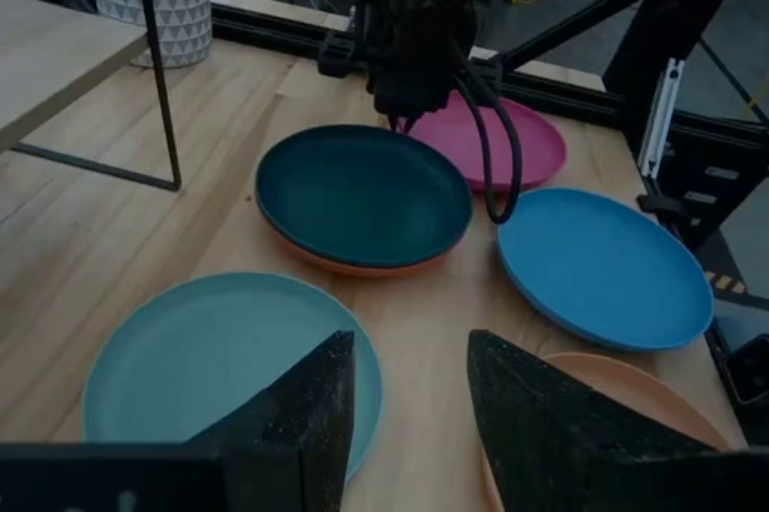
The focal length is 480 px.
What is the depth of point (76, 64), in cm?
30.5
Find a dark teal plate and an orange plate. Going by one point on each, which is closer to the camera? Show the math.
Dark teal plate: at (364, 198), depth ≈ 48.4 cm
Orange plate: at (628, 385), depth ≈ 38.0 cm
Compare the depths: 38.0 < 48.4
Closer to the camera: orange plate
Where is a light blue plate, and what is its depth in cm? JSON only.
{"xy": [202, 348], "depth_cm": 34.5}
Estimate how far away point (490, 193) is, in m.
0.484
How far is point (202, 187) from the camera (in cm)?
46.6
